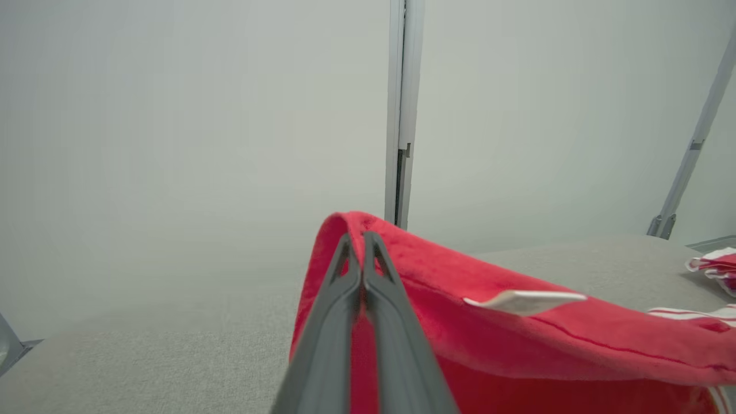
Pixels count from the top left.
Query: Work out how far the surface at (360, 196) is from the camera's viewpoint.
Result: 716 mm
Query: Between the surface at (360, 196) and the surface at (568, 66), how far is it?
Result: 616 mm
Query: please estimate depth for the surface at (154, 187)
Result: 593 mm
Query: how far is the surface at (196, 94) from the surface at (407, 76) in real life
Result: 438 mm
